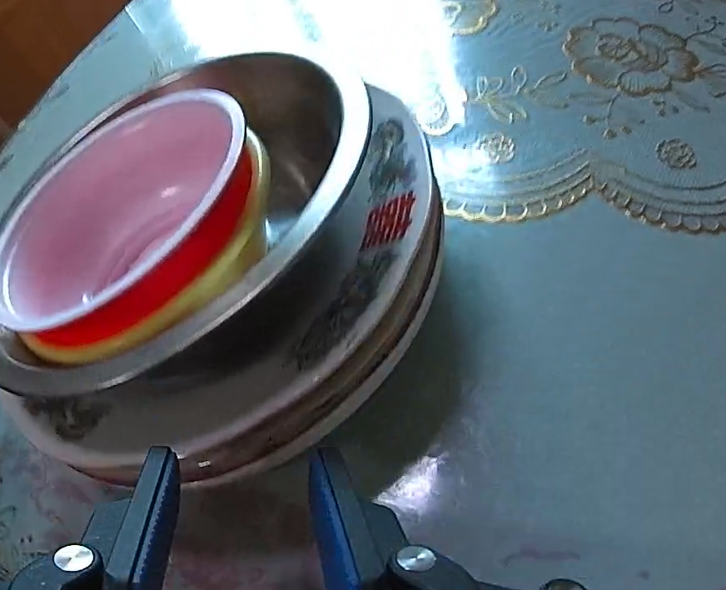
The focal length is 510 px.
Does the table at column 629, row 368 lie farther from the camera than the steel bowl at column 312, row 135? no
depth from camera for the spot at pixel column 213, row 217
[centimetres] 14.3 centimetres
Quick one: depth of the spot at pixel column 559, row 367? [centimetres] 17.1 centimetres
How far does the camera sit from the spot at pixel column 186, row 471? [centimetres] 13.5 centimetres
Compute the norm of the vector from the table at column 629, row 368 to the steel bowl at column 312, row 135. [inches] 5.7 inches
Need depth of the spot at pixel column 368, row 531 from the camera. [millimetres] 86 millimetres
